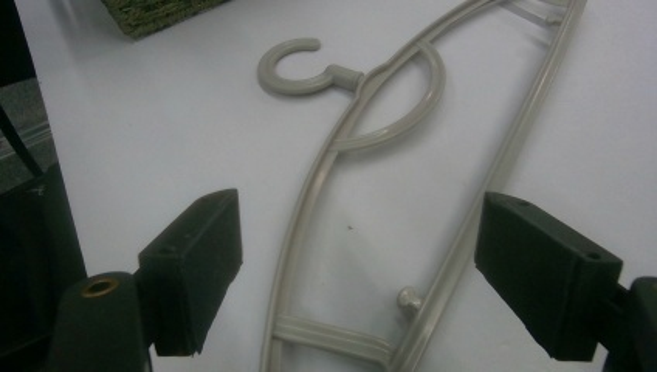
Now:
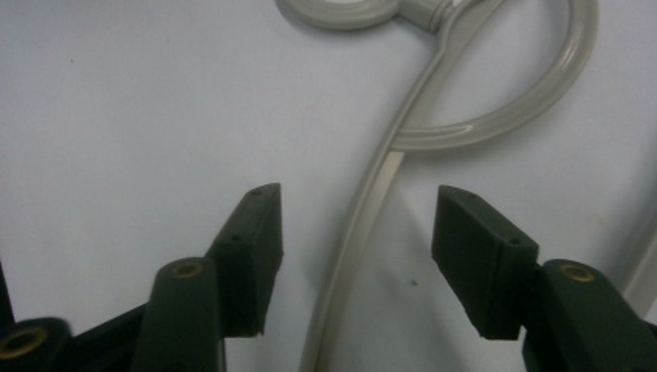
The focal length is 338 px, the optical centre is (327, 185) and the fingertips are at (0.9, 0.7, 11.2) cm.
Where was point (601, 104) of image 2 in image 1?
[459, 120]
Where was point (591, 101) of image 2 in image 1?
[452, 119]
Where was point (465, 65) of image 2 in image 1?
[374, 106]
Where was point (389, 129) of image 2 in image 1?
[327, 140]
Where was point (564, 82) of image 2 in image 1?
[430, 105]
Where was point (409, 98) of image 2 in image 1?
[339, 123]
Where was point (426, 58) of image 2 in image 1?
[349, 103]
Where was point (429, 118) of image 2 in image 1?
[353, 133]
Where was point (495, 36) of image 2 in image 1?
[392, 90]
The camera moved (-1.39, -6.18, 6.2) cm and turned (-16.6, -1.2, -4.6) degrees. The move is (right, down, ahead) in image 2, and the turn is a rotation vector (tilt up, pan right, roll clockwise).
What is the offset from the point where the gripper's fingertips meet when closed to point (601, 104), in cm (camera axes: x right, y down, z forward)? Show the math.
In image 1: (459, 120)
Lens distortion: small
Without the rotation = (459, 120) rotated by (16.6, 1.2, 4.6) degrees = (491, 21)
Parallax in x = 491 - 601 = -110 px
Pixels from centre = 491 - 327 = 164 px
Depth = (focal length × move right - pixels from centre × move ahead) / parallax = (338 × (-1.39) - 164 × 6.2) / (-110) = (-469.82 - 1016.8) / (-110) = -1486.62 / (-110) = 13.5 cm
Right of the camera ≈ 11.1 cm
Down from the camera ≈ -3.3 cm
From the fingertips = (right, down, depth) - fingertips = (11.1, -3.3, 13.5) - (0.9, 0.7, 11.2) = (10.2, -4.0, 2.3) cm
If I closed now, would that point be between the fingertips? no
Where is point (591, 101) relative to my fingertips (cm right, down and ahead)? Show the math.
In image 1: (452, 119)
Lens distortion: small
Without the rotation = (452, 119) rotated by (16.6, 1.2, 4.6) degrees = (483, 19)
Parallax in x = 483 - 591 = -108 px
Pixels from centre = 483 - 327 = 156 px
Depth = (focal length × move right - pixels from centre × move ahead) / parallax = (338 × (-1.39) - 156 × 6.2) / (-108) = (-469.82 - 967.2) / (-108) = -1437.02 / (-108) = 13.3 cm
Right of the camera = (x - centre x) × depth / focal length = (591 - 327) × 13.3 / 338 = 10.4 cm
Down from the camera = (y - centre y) × depth / focal length = (101 - 185) × 13.3 / 338 = -3.3 cm
From the fingertips = (right, down, depth) - fingertips = (10.4, -3.3, 13.3) - (0.9, 0.7, 11.2) = (9.5, -4.0, 2.1) cm
If I closed now, would that point be between the fingertips? no
